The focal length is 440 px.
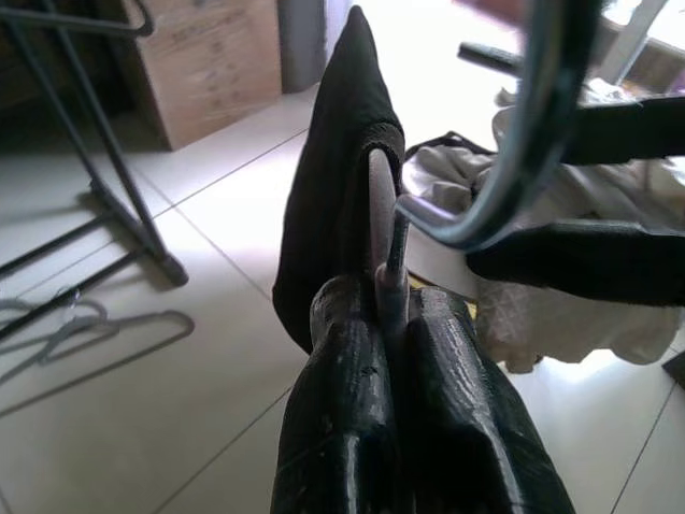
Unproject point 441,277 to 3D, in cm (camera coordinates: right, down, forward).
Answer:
(11.5, 2.5, 50.3)

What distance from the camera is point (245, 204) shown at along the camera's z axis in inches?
41.72

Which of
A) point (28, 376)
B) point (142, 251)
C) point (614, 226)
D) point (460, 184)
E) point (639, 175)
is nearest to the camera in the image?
point (614, 226)

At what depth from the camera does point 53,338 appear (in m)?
0.819

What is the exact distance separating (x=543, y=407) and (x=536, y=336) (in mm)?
485

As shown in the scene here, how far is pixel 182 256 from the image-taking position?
954mm

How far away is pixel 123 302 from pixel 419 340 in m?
0.932

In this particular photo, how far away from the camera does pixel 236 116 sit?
122.6 cm

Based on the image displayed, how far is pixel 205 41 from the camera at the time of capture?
40.39 inches

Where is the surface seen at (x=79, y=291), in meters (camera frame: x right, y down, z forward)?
(-0.533, 0.071, 0.871)

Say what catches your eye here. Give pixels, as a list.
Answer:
- hanger (391, 258)

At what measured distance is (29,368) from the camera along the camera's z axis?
31.14 inches

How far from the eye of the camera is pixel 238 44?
1.100m

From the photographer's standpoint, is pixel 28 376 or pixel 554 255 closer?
pixel 554 255

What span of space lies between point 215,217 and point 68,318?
0.366 m

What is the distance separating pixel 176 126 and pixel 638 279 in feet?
3.782

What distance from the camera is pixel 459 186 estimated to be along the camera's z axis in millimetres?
561

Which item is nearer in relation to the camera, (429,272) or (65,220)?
(429,272)
